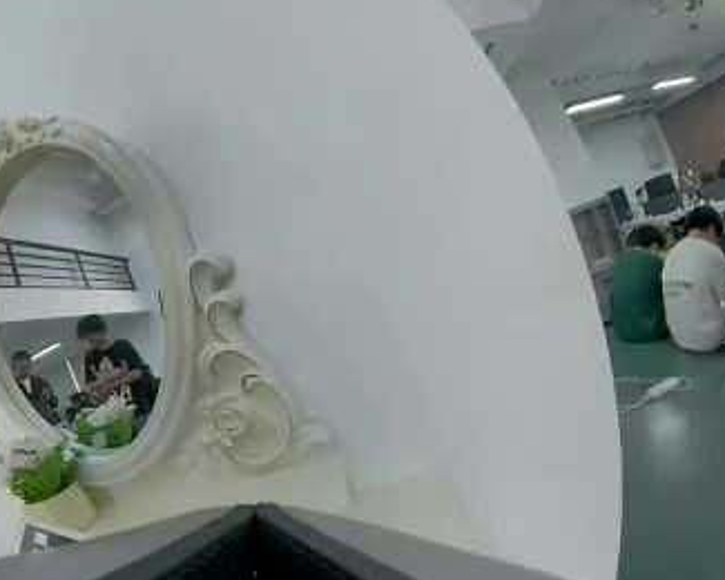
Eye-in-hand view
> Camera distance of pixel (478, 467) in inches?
That's 19.0 inches.
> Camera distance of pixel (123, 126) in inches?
That's 17.2 inches.
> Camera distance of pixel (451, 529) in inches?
That's 18.6 inches.
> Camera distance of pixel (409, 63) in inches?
That's 19.7 inches.
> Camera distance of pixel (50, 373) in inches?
That's 17.0 inches.
